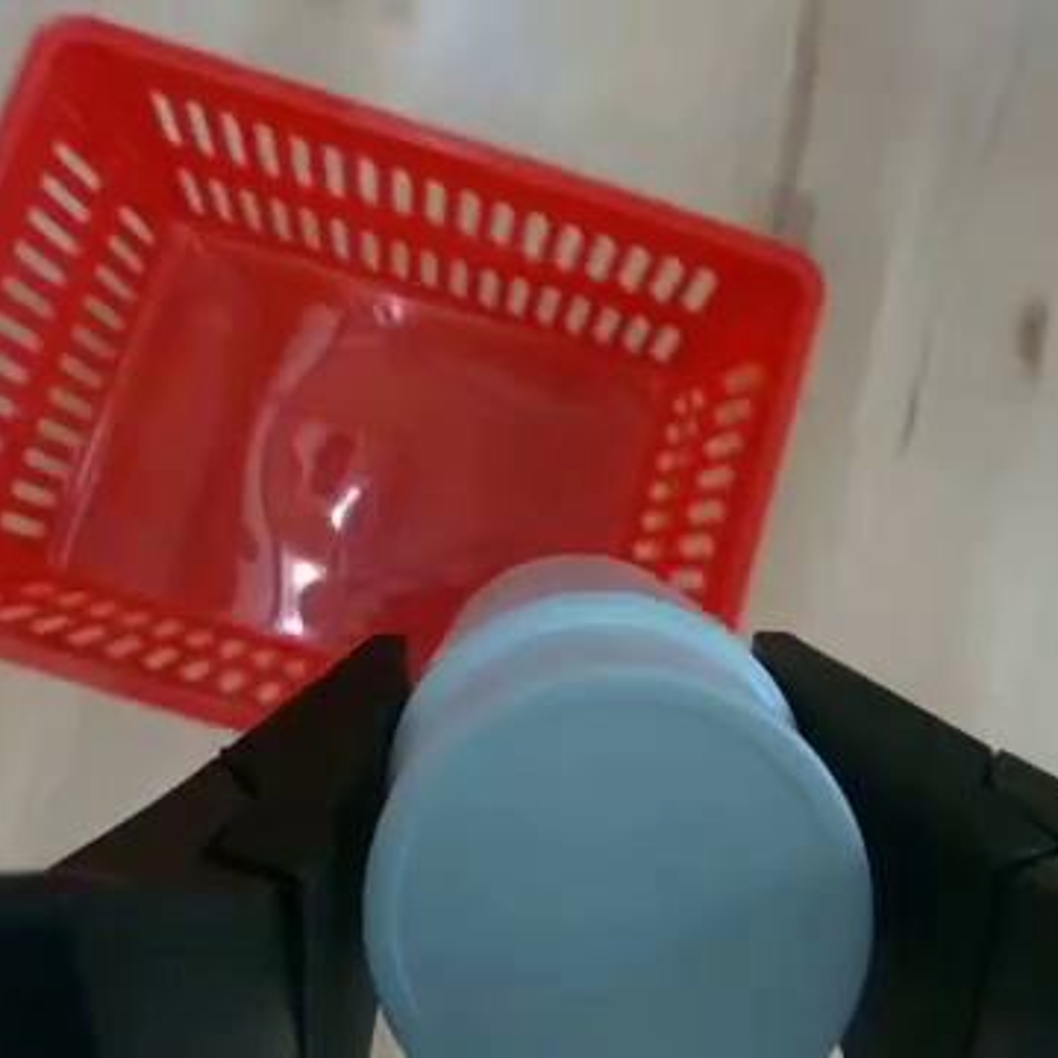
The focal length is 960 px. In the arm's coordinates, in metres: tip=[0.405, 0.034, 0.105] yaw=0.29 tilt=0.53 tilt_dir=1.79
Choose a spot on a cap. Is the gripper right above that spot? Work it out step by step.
Cap: pixel (621, 839)
Where the gripper would land: (601, 687)
Gap right in the picture ≈ -0.004 m
Gap up in the picture ≈ -0.010 m
Picture right, in the arm's axes = (cos(yaw), sin(yaw)) = (cos(0.29), sin(0.29)) = (0.958, 0.286)
Picture up, in the arm's axes = (-sin(yaw), cos(yaw)) = (-0.286, 0.958)
Move = gap right × picture right + gap up × picture up = -0.004 × (0.958, 0.286) + (-0.010) × (-0.286, 0.958) = (-0.001, -0.011) m
Goal = tip + move = (0.405, 0.034) + (-0.001, -0.011) = (0.404, 0.023) m
Length of the move = √((-0.001)² + (-0.011)²) = 0.011 m
Lined up (within 0.02 m)? 0.011 < 0.02, so yes
